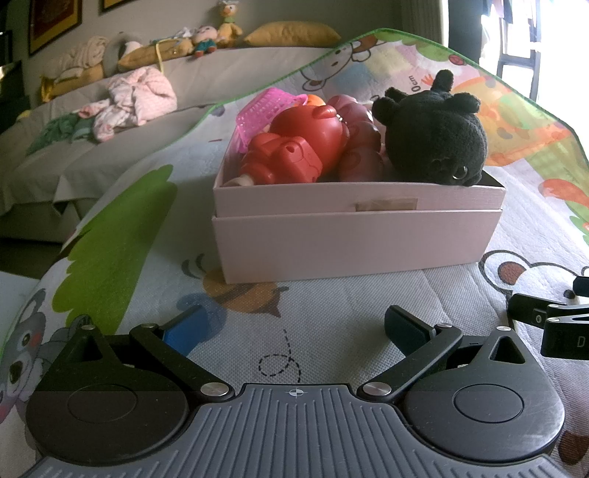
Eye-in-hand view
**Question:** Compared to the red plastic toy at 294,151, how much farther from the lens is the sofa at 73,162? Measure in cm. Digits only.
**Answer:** 60.4

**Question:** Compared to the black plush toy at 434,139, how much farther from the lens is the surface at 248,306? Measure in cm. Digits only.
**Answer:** 3.2

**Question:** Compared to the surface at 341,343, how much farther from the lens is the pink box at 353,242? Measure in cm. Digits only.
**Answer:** 2.2

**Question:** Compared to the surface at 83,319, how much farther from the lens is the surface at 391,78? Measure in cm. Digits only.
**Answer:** 38.6

